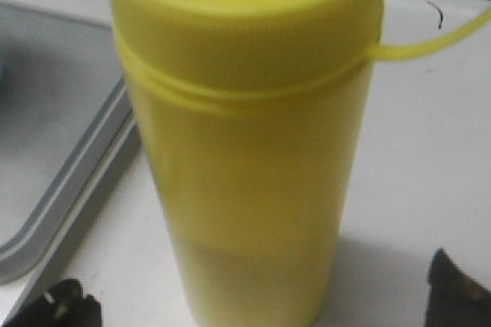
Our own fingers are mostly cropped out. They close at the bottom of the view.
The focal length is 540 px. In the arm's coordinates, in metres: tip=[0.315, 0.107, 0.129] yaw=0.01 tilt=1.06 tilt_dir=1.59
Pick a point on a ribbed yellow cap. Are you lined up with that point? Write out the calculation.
Ribbed yellow cap: at (231, 4)
Going straight down, the gripper lands: below the image
Error right in the image ≈ -0.003 m
Error up in the image ≈ 0.034 m
Image right, in the arm's axes = (cos(yaw), sin(yaw)) = (cos(0.01), sin(0.01)) = (1.000, 0.010)
Image up, in the arm's axes = (-sin(yaw), cos(yaw)) = (-0.010, 1.000)
Move = error right · image right + error up · image up = -0.003 · (1.000, 0.010) + 0.034 · (-0.010, 1.000) = (-0.003, 0.034) m
New position = tip + move = (0.315, 0.107) + (-0.003, 0.034) = (0.312, 0.141) m
Distance to move = √((-0.003)² + 0.034²) = 0.034 m
Lined up (within 0.02 m)? 0.034 ≥ 0.02, so no
